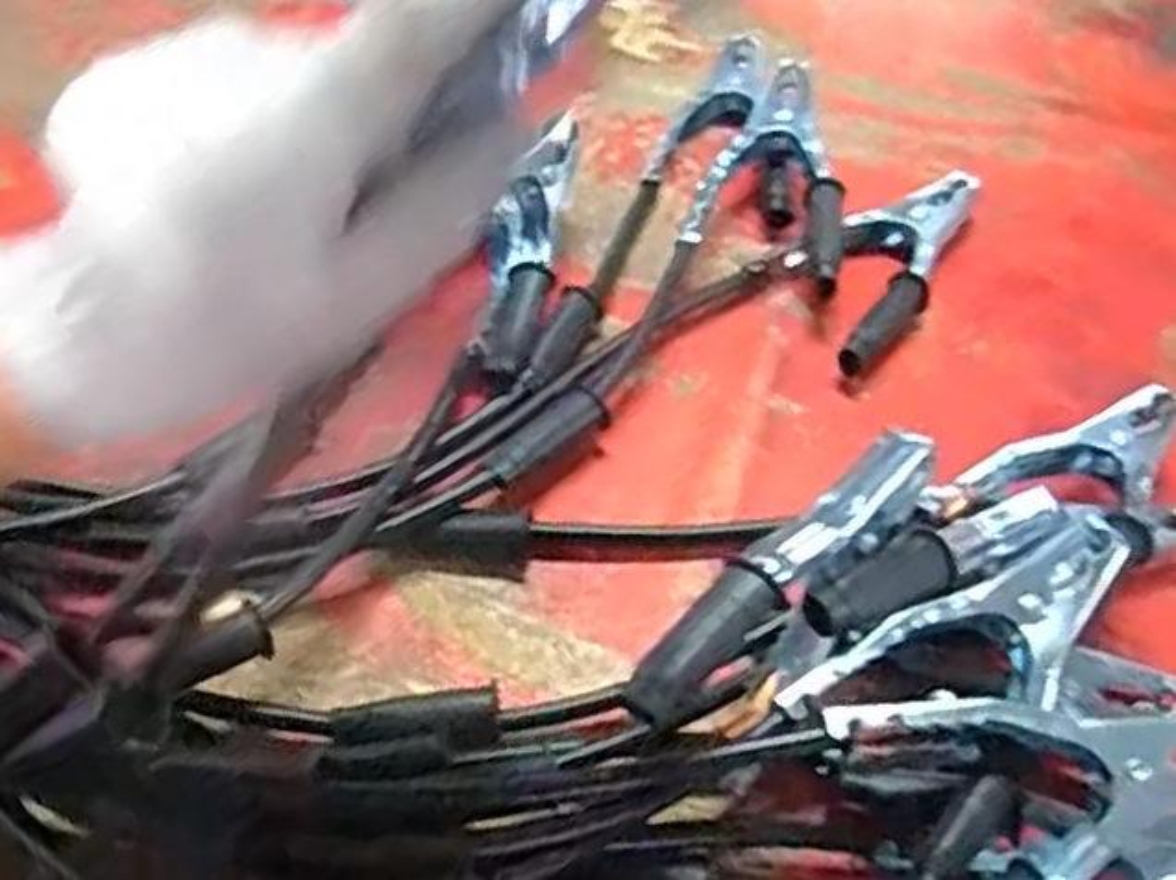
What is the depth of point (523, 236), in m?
0.54
